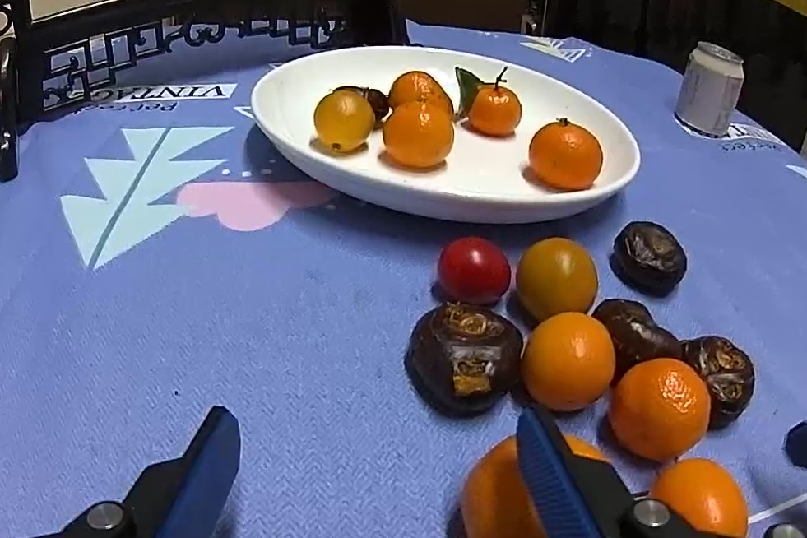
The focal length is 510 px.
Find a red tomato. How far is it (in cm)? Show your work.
Location: (472, 270)
Endpoints: (437, 265), (511, 276)
Size in the image = √((511 - 437)² + (276 - 265)²) = 75 px
True size ≈ 3.2 cm
Depth = focal length × true size / size in the image = 510 × 3.2 / 75 = 21.8 cm
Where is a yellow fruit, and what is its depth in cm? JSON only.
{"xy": [555, 278], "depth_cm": 19.6}
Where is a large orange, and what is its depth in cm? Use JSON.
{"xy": [499, 526], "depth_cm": 11.9}
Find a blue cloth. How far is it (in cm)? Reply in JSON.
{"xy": [58, 340], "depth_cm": 18.5}
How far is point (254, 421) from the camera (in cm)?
16.9
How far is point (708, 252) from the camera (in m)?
0.271
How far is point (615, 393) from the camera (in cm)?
16.2
